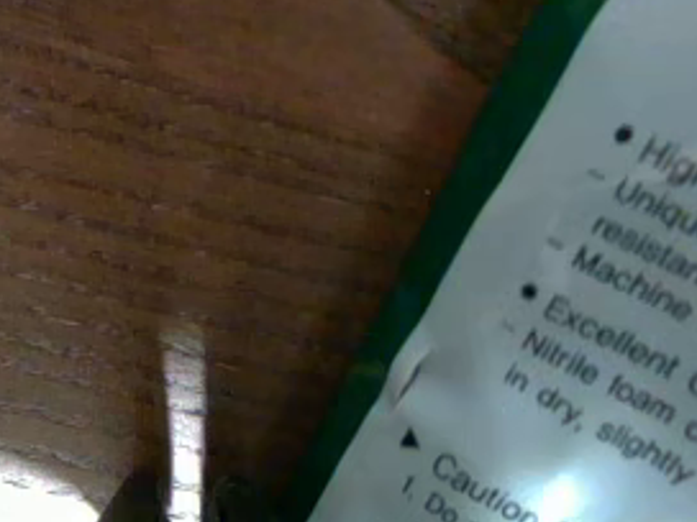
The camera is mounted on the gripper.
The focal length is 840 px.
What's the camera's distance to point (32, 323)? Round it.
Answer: 3 inches
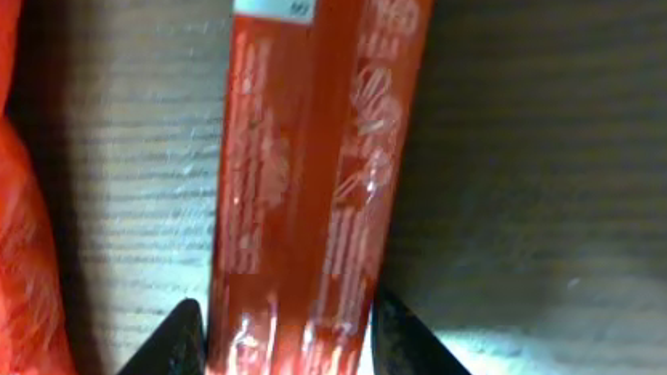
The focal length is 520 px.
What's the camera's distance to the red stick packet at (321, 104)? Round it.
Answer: 3 inches
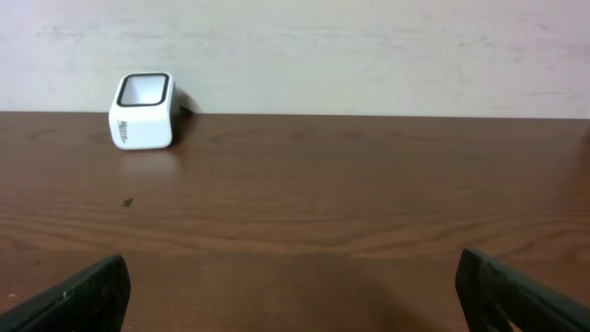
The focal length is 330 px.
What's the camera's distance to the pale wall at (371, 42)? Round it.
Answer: 22 inches
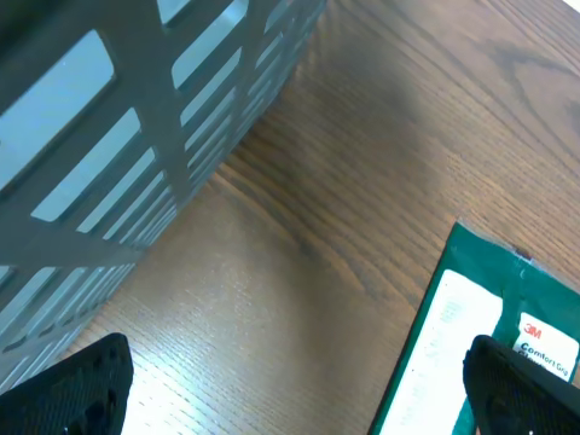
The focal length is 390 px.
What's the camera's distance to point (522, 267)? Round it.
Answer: 12 inches
